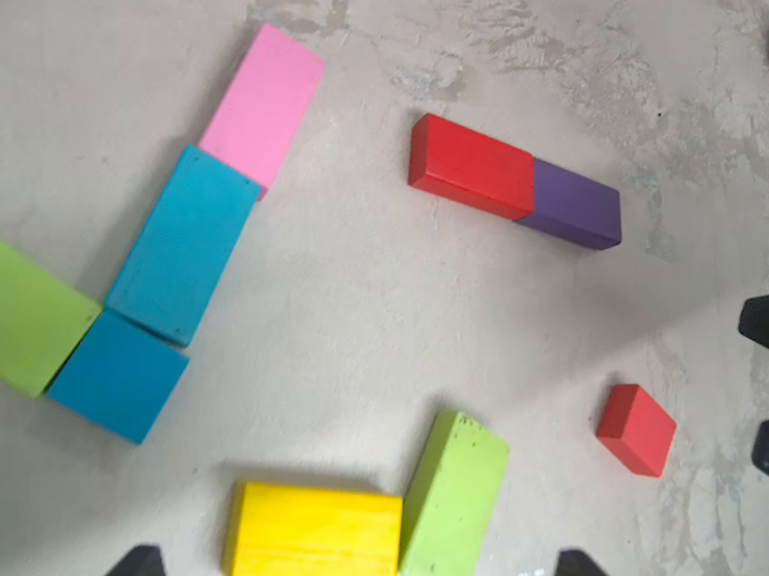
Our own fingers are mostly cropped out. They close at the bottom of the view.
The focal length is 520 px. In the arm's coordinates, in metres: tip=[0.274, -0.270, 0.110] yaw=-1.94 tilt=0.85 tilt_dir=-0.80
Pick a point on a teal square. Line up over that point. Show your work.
Teal square: pixel (119, 379)
Spot straight below the gripper: (257, 520)
Gap right in the picture ≈ -0.044 m
Gap up in the picture ≈ 0.040 m
Picture right, in the arm's axes = (cos(yaw), sin(yaw)) = (cos(-1.94), sin(-1.94)) = (-0.361, -0.933)
Picture up, in the arm's axes = (-sin(yaw), cos(yaw)) = (0.933, -0.361)
Move = gap right * picture right + gap up * picture up = -0.044 * (-0.361, -0.933) + 0.040 * (0.933, -0.361) = (0.053, 0.027) m
Target = tip + move = (0.274, -0.270) + (0.053, 0.027) = (0.327, -0.243) m
Distance to move = sqrt(0.053^2 + 0.027^2) = 0.059 m
Lined up before moving (within 0.02 m)? 0.059 >= 0.02, so no
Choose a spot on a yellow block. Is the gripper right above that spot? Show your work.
Yellow block: pixel (313, 536)
Spot straight below the gripper: (257, 520)
Gap right in the picture ≈ 0.019 m
Gap up in the picture ≈ -0.005 m
Picture right, in the arm's axes = (cos(yaw), sin(yaw)) = (cos(-1.94), sin(-1.94)) = (-0.361, -0.933)
Picture up, in the arm's axes = (-sin(yaw), cos(yaw)) = (0.933, -0.361)
Move = gap right * picture right + gap up * picture up = 0.019 * (-0.361, -0.933) + (-0.005) * (0.933, -0.361) = (-0.012, -0.016) m
Target = tip + move = (0.274, -0.270) + (-0.012, -0.016) = (0.262, -0.286) m
Distance to move = sqrt((-0.012)^2 + (-0.016)^2) = 0.02000 m
Lined up (within 0.02 m)? 0.02000 >= 0.02, so no
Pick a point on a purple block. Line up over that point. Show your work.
Purple block: pixel (572, 205)
Spot straight below the gripper: (257, 520)
Gap right in the picture ≈ 0.151 m
Gap up in the picture ≈ 0.129 m
Picture right, in the arm's axes = (cos(yaw), sin(yaw)) = (cos(-1.94), sin(-1.94)) = (-0.361, -0.933)
Picture up, in the arm's axes = (-sin(yaw), cos(yaw)) = (0.933, -0.361)
Move = gap right * picture right + gap up * picture up = 0.151 * (-0.361, -0.933) + 0.129 * (0.933, -0.361) = (0.066, -0.187) m
Target = tip + move = (0.274, -0.270) + (0.066, -0.187) = (0.340, -0.457) m
Distance to move = sqrt(0.066^2 + (-0.187)^2) = 0.198 m
Lined up before moving (within 0.02 m)? 0.198 >= 0.02, so no
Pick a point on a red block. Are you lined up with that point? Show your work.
Red block: pixel (471, 165)
Spot straight below the gripper: (257, 520)
Gap right in the picture ≈ 0.088 m
Gap up in the picture ≈ 0.135 m
Picture right, in the arm's axes = (cos(yaw), sin(yaw)) = (cos(-1.94), sin(-1.94)) = (-0.361, -0.933)
Picture up, in the arm's axes = (-sin(yaw), cos(yaw)) = (0.933, -0.361)
Move = gap right * picture right + gap up * picture up = 0.088 * (-0.361, -0.933) + 0.135 * (0.933, -0.361) = (0.094, -0.131) m
Target = tip + move = (0.274, -0.270) + (0.094, -0.131) = (0.368, -0.401) m
Distance to move = sqrt(0.094^2 + (-0.131)^2) = 0.161 m
Lined up (within 0.02 m)? 0.161 >= 0.02, so no
